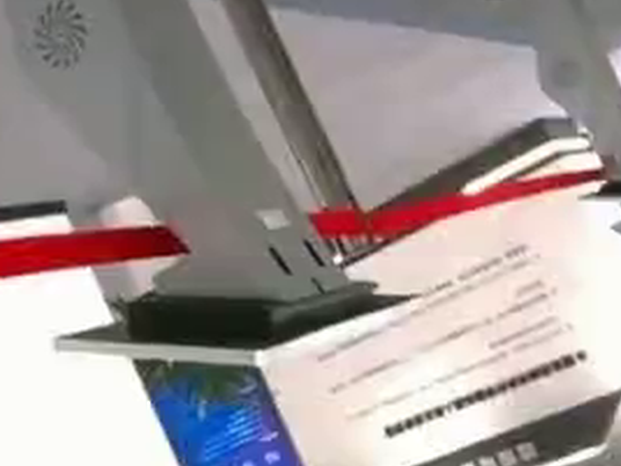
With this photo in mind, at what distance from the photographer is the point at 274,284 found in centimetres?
129.6

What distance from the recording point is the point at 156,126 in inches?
52.58

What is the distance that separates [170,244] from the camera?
135.9 centimetres

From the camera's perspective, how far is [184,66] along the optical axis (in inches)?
55.83

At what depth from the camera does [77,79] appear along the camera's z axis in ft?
4.541

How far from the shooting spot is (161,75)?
135.7 cm
